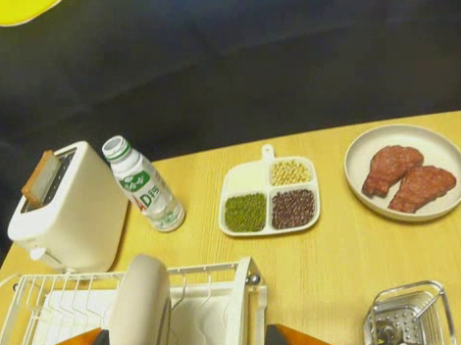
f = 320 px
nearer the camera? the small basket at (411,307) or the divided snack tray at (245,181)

The small basket.

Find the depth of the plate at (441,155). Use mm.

Roughly 400 millimetres.

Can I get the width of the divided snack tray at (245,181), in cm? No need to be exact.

Roughly 16 centimetres.

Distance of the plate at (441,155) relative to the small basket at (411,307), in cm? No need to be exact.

Roughly 30 centimetres.

